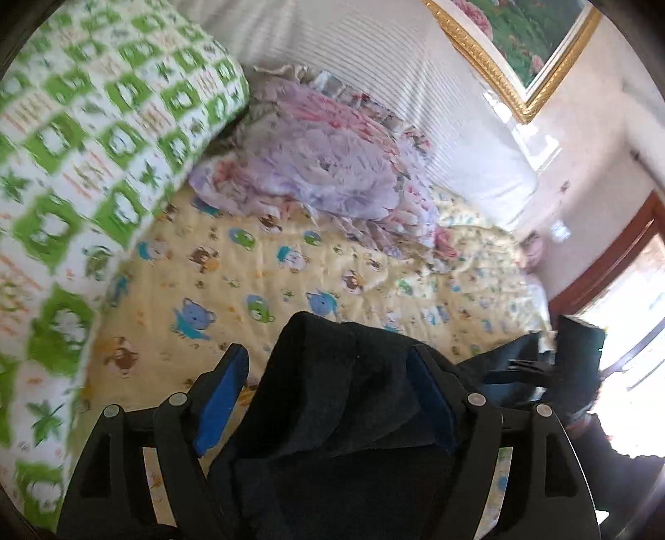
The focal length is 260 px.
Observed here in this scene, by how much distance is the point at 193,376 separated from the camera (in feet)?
0.51

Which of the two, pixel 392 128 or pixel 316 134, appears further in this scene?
pixel 392 128

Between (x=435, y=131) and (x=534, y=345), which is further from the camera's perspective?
(x=435, y=131)

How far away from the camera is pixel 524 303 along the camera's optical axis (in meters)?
0.57

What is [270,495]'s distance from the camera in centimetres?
12.3

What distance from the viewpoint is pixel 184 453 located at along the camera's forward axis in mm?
47

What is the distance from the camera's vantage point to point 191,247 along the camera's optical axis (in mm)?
212

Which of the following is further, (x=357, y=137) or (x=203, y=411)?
(x=357, y=137)

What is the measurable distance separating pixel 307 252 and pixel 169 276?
148 mm

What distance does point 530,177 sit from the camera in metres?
0.71

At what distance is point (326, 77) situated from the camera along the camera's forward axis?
0.34 meters

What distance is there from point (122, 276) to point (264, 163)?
0.20 metres

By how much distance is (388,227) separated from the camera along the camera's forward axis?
0.39m

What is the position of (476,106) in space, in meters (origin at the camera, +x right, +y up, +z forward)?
(0.377, 0.439, 0.455)

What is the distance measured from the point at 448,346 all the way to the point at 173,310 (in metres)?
0.34

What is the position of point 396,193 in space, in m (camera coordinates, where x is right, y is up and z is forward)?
(0.107, 0.132, 0.369)

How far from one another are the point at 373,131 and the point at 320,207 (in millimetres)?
180

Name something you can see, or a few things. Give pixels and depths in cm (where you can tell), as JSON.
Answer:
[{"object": "green-and-white checked pillow", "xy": [83, 146]}, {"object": "gold-framed painting", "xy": [520, 46]}, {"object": "crumpled floral blanket", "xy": [333, 166], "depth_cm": 31.6}, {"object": "pants", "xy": [349, 399]}, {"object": "striped white headboard", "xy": [395, 62]}]
